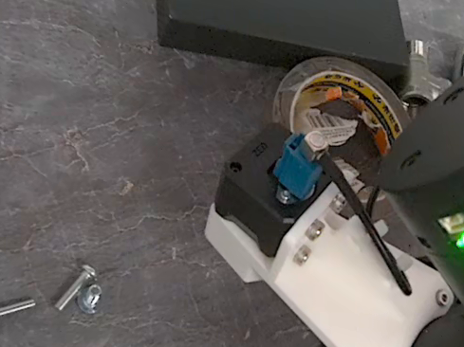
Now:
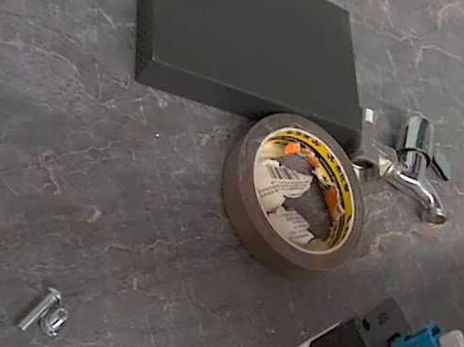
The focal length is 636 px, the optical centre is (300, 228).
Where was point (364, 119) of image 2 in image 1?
[413, 52]
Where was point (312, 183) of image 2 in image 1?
[358, 128]
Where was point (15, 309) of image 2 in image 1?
[51, 290]
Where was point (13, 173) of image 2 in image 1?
[39, 154]
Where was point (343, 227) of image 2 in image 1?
hidden
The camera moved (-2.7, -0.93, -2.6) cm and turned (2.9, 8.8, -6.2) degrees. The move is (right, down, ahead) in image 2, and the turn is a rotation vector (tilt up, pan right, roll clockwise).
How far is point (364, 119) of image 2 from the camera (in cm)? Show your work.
Match in image 1: (413, 52)
Lens distortion: small, but non-square pixels can throw off triangulation
Depth ≈ 46.4 cm
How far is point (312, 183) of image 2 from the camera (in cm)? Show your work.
Match in image 1: (358, 128)
Lens distortion: small, but non-square pixels can throw off triangulation
Depth ≈ 43.2 cm
